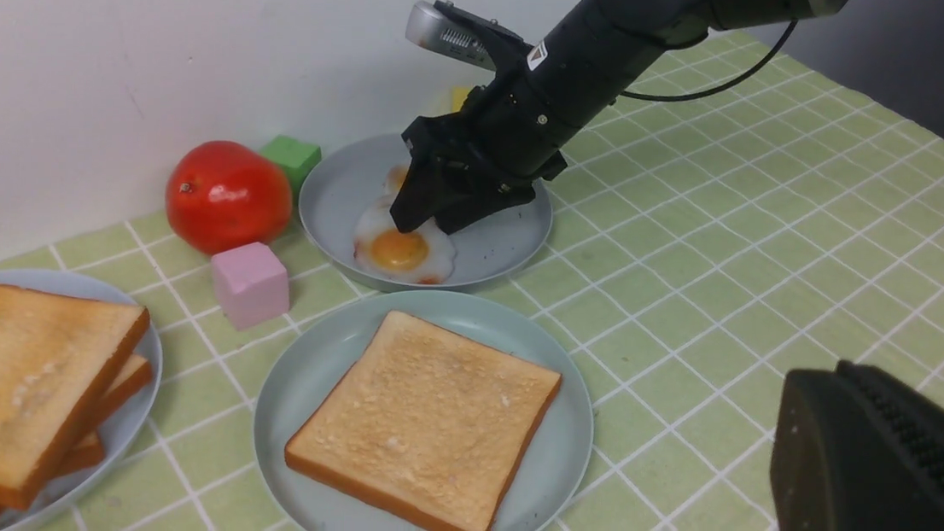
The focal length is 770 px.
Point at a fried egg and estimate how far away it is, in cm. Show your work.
Location: (410, 259)
Edges: (359, 217), (447, 278)
Size in the image = sqrt((447 - 359)^2 + (278 - 217)^2) = 107 px
Physical size ≈ 8.6 cm
Depth = focal length * physical size / size in the image = 770 * 8.6 / 107 = 61.9 cm
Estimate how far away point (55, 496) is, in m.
0.40
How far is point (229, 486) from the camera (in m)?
0.42
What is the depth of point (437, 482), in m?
0.41
